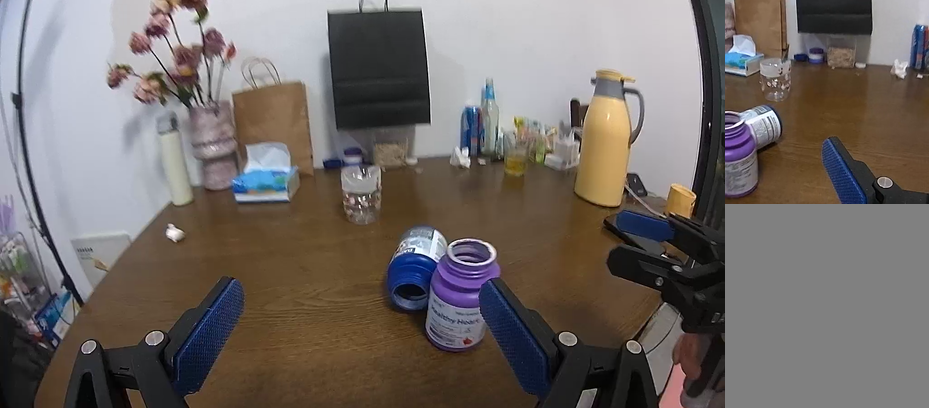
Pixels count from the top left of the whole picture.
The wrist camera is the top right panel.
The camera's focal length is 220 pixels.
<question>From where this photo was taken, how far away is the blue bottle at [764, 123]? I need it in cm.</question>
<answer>30.8 centimeters</answer>
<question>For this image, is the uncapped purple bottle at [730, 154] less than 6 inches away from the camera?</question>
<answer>nope</answer>
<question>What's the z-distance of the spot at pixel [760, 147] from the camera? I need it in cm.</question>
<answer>31.2 centimeters</answer>
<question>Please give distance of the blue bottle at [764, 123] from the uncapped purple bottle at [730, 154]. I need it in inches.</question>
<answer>4.0 inches</answer>
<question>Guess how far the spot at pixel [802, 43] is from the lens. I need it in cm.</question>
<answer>84.3 centimeters</answer>
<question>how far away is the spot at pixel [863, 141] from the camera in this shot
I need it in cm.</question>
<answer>37.8 centimeters</answer>
